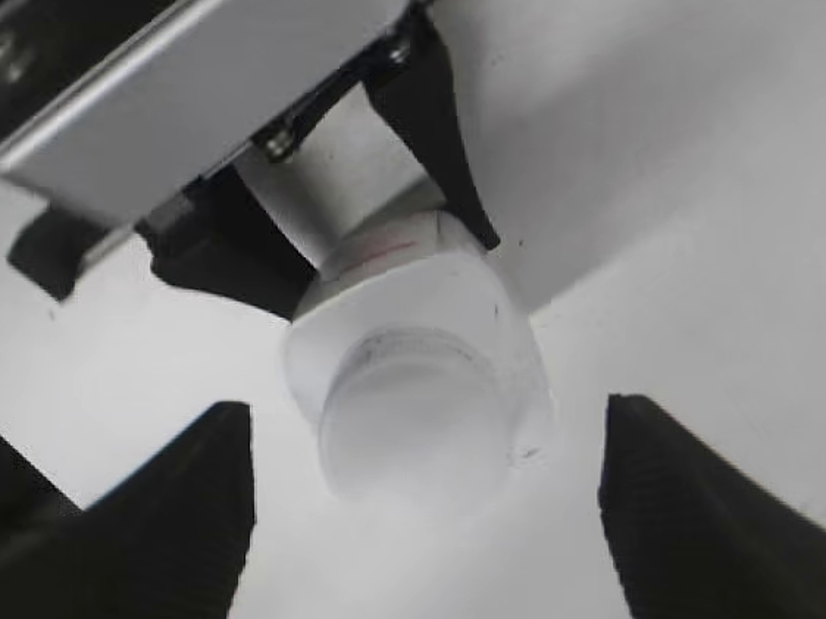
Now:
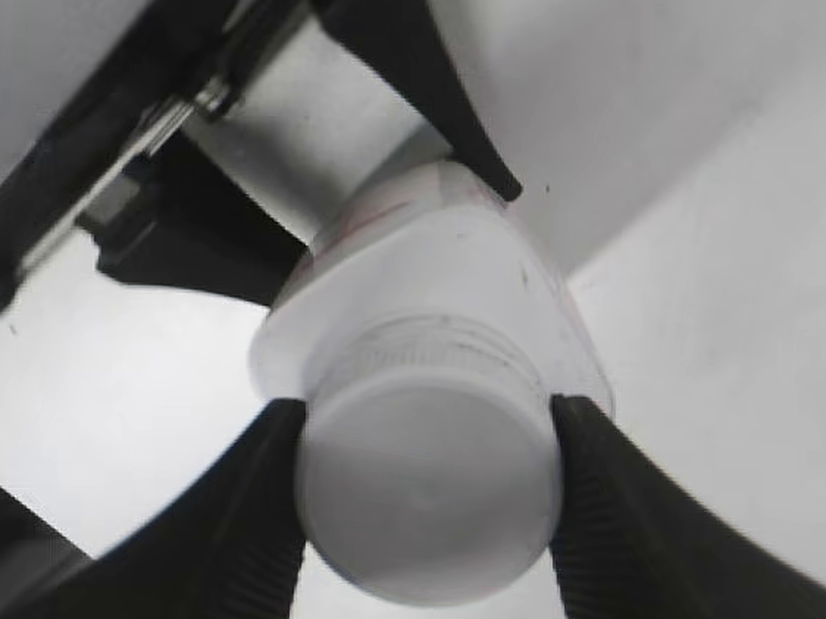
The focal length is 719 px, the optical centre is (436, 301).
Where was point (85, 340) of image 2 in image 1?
[106, 322]
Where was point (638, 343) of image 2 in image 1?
[584, 379]
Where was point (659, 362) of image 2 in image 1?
[599, 398]
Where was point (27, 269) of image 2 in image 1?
[87, 263]
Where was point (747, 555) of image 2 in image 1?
on the gripper
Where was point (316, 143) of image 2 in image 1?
[334, 180]
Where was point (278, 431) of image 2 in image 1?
on the gripper
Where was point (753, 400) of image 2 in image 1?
hidden
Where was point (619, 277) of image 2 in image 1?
[573, 321]
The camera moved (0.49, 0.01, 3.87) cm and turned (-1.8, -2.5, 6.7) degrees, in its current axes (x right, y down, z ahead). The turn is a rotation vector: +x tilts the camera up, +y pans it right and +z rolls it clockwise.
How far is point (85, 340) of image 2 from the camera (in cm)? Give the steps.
Match in image 1: (106, 322)
Lens distortion: small
With the camera's turn undone = (106, 322) rotated by (1.8, 2.5, -6.7) degrees = (147, 335)
Parallax in x = 147 - 85 = 62 px
Pixels from centre = 147 - 436 = -289 px
Depth = (focal length * move right - pixels from centre * move ahead) / parallax = (719 * 0.49 - (-289) * 3.87) / 62 = (352.31 - (-1118.43)) / 62 = 1470.74 / 62 = 23.7 cm
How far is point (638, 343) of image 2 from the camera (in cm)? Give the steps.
Match in image 1: (584, 379)
Lens distortion: small
With the camera's turn undone = (584, 379) rotated by (1.8, 2.5, -6.7) degrees = (623, 337)
Parallax in x = 623 - 638 = -15 px
Pixels from centre = 623 - 436 = 187 px
Depth = (focal length * move right - pixels from centre * move ahead) / parallax = (719 * 0.49 - 187 * 3.87) / (-15) = (352.31 - 723.69) / (-15) = -371.38 / (-15) = 24.8 cm
